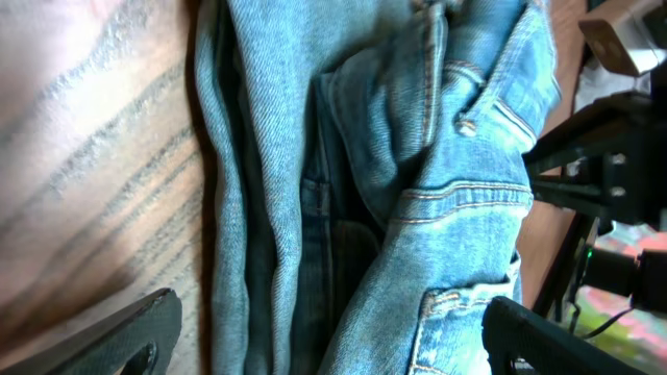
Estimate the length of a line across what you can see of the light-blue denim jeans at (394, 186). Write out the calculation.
Actual span: about 10.2 cm
Opposite edges: (218, 186), (528, 186)
Span in pixels = 528 - 218 = 310 px
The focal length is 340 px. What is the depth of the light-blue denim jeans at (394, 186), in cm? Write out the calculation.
Distance from the camera = focal length * actual span / span in pixels = 340 * 10.2 / 310 = 11.2 cm
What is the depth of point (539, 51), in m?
0.11
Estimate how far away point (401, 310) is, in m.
0.10
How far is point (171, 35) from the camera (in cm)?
9.8
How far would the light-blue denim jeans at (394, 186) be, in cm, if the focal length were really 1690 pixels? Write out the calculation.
Distance from the camera = focal length * actual span / span in pixels = 1690 * 10.2 / 310 = 55.6 cm
